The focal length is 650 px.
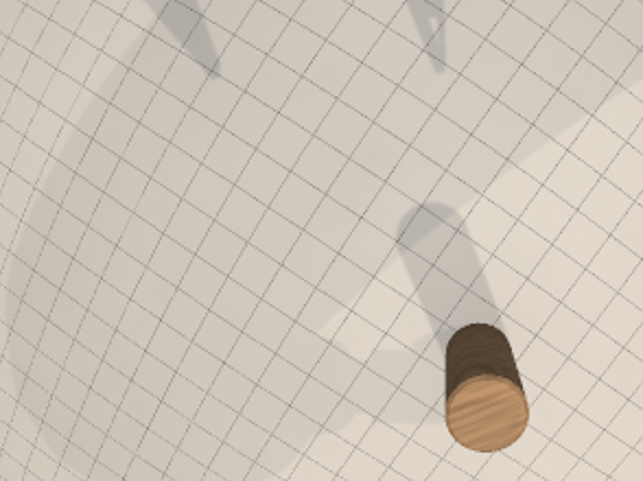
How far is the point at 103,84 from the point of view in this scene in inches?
10.25

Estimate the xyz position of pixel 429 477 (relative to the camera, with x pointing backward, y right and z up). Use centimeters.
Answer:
(-25.8, 4.4, -9.9)

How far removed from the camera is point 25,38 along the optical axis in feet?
0.869

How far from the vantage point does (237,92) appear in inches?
9.85

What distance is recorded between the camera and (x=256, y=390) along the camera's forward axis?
0.874ft

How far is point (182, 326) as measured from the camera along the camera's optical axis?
26.8cm

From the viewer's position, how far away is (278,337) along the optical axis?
0.261 meters

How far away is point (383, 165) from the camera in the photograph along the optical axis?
9.59 inches

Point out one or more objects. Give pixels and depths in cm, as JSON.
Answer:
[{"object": "cylinder", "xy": [484, 390], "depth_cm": 18.6}]

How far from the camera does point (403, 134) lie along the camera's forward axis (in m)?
0.241
